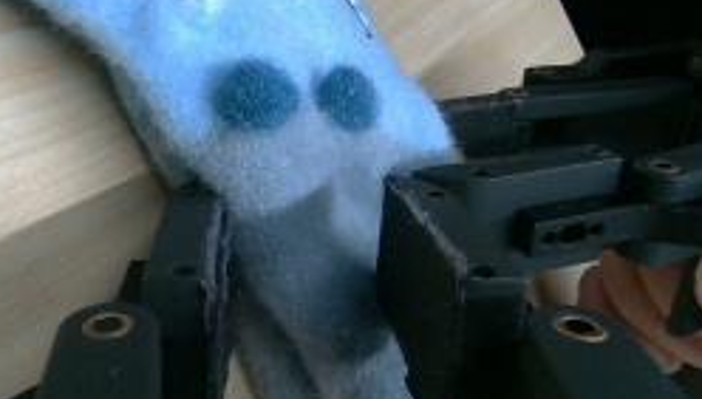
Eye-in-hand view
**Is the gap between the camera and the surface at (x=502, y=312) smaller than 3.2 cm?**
No.

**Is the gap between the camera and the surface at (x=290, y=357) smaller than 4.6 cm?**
No.

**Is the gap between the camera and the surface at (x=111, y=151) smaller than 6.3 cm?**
No.

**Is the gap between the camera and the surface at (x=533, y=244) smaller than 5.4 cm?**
No.

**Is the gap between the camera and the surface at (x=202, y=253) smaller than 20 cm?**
Yes.

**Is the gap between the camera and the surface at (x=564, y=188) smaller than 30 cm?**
Yes.

